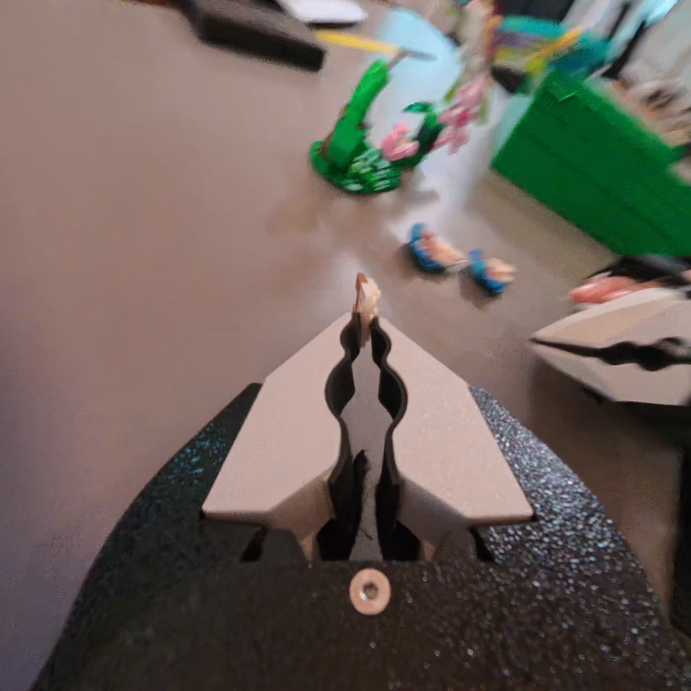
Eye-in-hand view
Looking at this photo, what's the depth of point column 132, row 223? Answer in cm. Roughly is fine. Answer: 19 centimeters
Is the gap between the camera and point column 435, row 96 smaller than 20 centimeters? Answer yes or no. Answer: no
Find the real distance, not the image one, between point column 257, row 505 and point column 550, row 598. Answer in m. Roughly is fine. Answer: 0.05 meters
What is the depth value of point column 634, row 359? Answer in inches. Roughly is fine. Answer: 7 inches
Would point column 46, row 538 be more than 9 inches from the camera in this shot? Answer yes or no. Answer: no
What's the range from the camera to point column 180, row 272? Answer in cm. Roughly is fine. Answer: 18 centimeters
